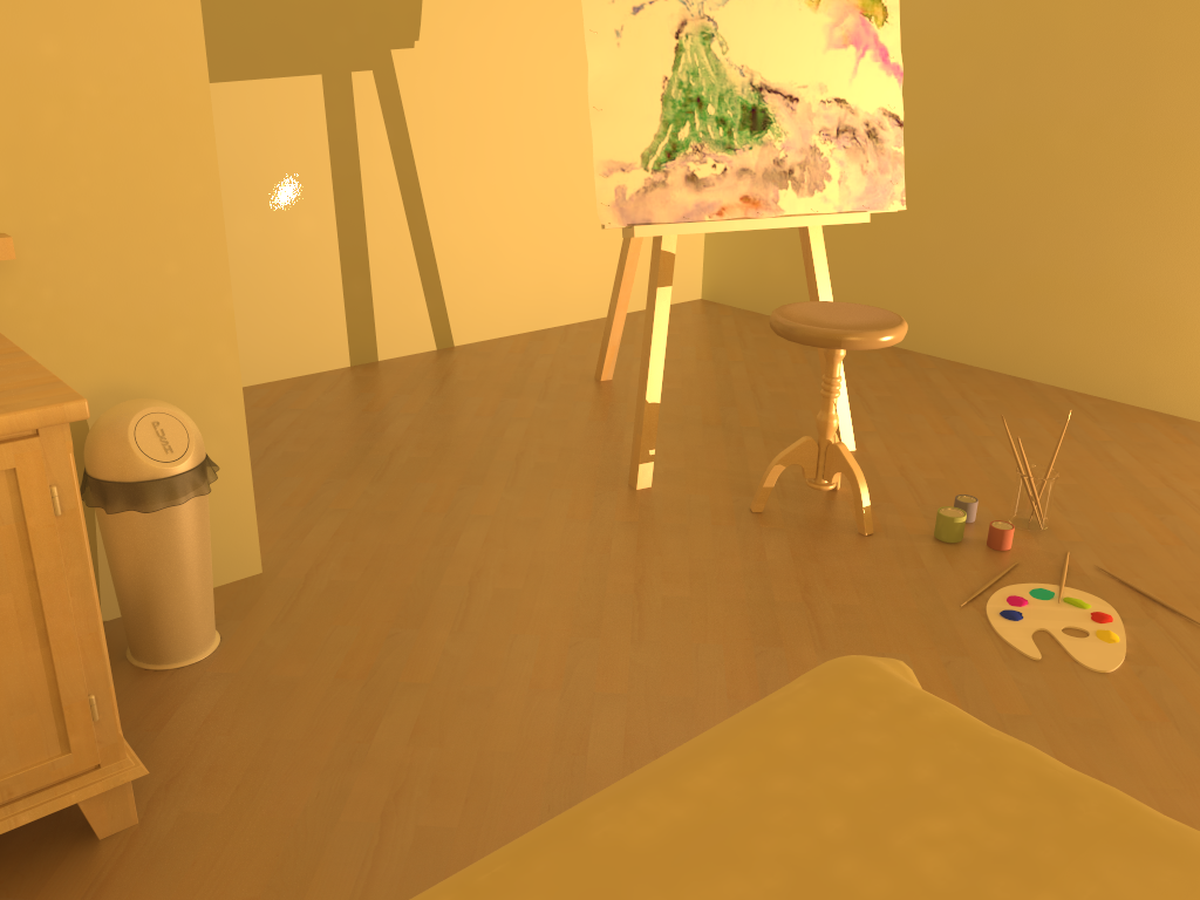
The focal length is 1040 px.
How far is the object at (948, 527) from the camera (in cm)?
271.3
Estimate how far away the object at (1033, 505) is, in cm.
278.1
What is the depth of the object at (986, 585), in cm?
248.7
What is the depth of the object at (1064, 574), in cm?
252.3
